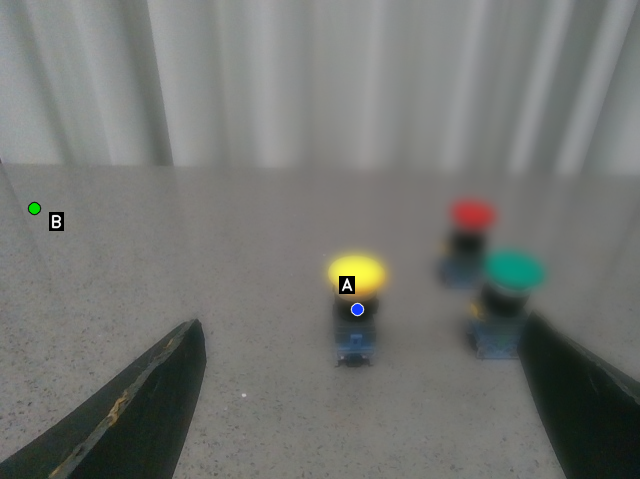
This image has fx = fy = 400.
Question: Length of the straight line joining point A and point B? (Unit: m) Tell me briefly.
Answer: About 0.495m apart.

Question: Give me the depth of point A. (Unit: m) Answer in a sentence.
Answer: Point A sits about 0.270m away.

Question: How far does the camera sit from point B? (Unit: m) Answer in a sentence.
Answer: Point B sits about 0.532m away.

